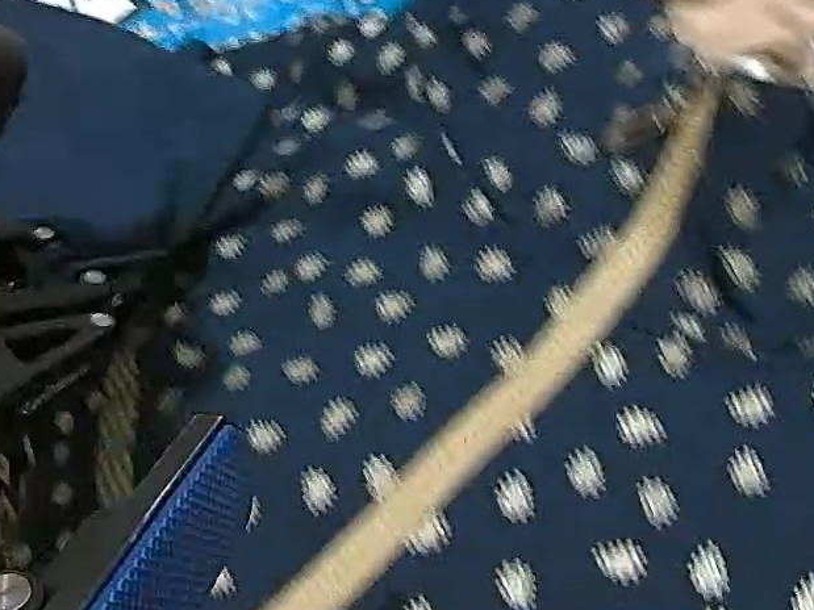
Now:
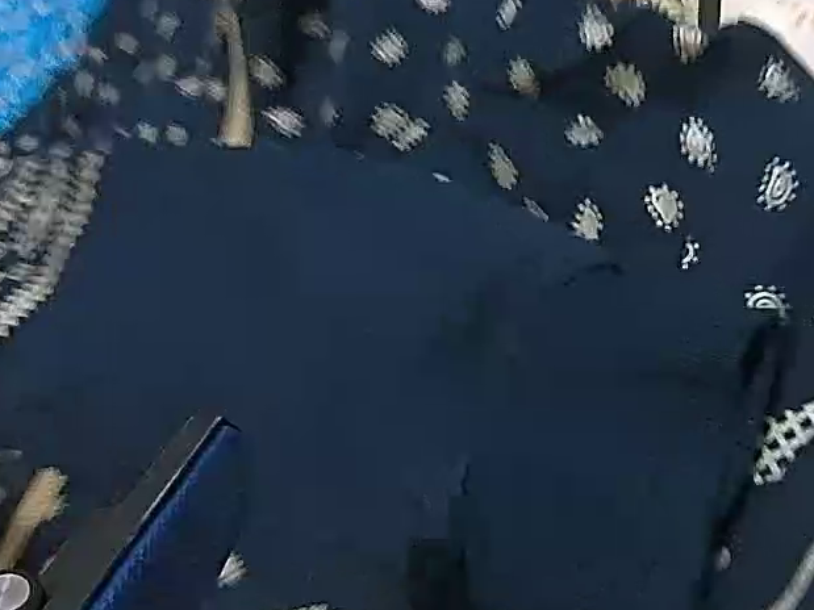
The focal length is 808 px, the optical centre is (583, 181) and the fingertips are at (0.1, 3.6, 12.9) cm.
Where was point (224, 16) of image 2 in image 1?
[679, 104]
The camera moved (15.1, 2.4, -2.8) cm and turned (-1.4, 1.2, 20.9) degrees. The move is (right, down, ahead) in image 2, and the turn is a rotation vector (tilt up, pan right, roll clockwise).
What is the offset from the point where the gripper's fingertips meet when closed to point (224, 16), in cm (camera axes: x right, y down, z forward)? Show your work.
In image 1: (679, 104)
Lens distortion: too large to triangulate
Estimated depth ≈ 28.6 cm
Right of the camera ≈ -13.9 cm
Down from the camera ≈ -6.4 cm
From the fingertips = (right, down, depth) − fingertips = (-13.9, -6.4, 28.6) − (0.1, 3.6, 12.9) = (-14.0, -10.0, 15.7) cm
If I closed now, would that point be between the fingertips? no
